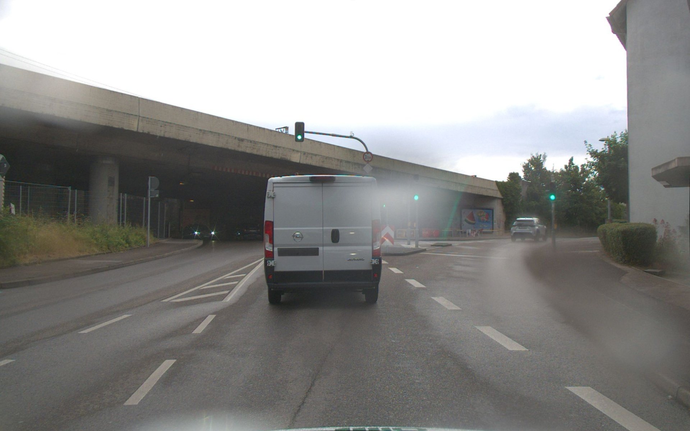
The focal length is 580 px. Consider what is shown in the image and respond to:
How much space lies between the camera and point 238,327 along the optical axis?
26.8ft

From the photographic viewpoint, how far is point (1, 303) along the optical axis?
1075cm

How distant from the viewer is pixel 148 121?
30998 millimetres

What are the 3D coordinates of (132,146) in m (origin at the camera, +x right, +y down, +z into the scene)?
(-12.45, -3.60, 33.09)

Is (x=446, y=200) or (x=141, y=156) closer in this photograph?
(x=141, y=156)

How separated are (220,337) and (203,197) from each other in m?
57.6

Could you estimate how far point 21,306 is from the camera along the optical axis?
34.0ft

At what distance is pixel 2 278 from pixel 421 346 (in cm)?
1145

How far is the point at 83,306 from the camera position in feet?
33.8

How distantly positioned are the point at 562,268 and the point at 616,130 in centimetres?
1708

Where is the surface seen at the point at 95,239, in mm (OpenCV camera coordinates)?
(-9811, 1021, 22325)

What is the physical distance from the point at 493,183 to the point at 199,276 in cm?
5520

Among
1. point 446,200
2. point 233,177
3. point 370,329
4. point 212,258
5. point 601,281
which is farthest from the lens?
point 446,200

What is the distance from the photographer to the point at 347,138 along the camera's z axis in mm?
32369

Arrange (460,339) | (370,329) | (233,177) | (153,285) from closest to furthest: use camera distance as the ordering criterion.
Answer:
(460,339) < (370,329) < (153,285) < (233,177)

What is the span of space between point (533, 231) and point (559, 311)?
2892cm

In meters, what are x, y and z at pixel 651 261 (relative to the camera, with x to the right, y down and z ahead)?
(8.85, 1.39, 17.05)

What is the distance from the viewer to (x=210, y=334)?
24.9 ft

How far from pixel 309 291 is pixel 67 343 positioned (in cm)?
429

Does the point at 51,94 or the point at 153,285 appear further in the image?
the point at 51,94

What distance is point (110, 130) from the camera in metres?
30.7

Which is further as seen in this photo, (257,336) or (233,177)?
(233,177)

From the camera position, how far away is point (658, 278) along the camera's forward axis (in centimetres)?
1318
